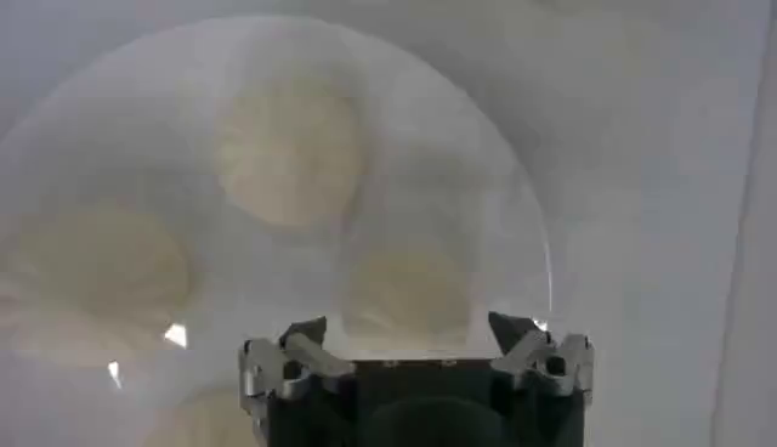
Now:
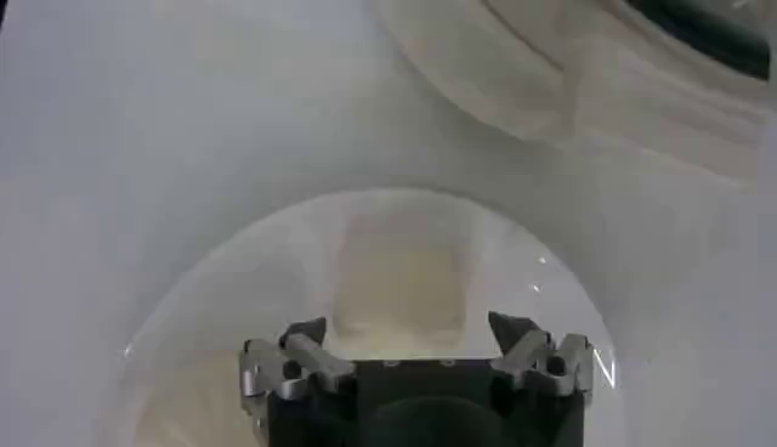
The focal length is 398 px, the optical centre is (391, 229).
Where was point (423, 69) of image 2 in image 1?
out of view
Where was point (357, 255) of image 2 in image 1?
[238, 96]
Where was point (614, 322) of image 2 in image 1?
[538, 177]
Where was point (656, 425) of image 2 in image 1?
[589, 286]
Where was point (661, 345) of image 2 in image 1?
[590, 202]
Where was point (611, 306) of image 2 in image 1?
[533, 161]
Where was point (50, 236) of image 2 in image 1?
out of view
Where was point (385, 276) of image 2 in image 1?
[273, 121]
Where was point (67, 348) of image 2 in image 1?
out of view
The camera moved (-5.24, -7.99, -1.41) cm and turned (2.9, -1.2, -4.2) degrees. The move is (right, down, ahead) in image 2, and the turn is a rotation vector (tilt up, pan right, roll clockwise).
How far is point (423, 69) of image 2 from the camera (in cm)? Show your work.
Same point in image 1: out of view, so can't triangulate
Depth: about 24.8 cm
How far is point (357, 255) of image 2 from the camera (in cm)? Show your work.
Same point in image 1: (238, 96)
Lens distortion: small
Corrected for the turn = (238, 96) rotated by (-2.9, 1.2, 4.2) degrees = (259, 109)
Parallax in y = 109 - 255 = -146 px
Pixels from centre = 109 - 229 = -120 px
Depth = (focal length * move down - pixels from centre * move ahead) / parallax = (398 * (-7.99) - (-120) * (-1.41)) / (-146) = (-3180.02 - 169.2) / (-146) = -3349.22 / (-146) = 22.9 cm
